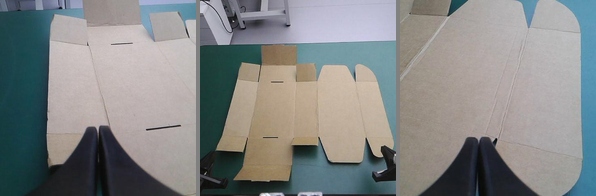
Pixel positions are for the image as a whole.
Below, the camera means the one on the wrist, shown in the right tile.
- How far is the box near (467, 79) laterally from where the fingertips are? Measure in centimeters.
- Left by 1.4 centimeters
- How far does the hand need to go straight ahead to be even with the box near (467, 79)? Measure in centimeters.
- Around 23.6 centimeters
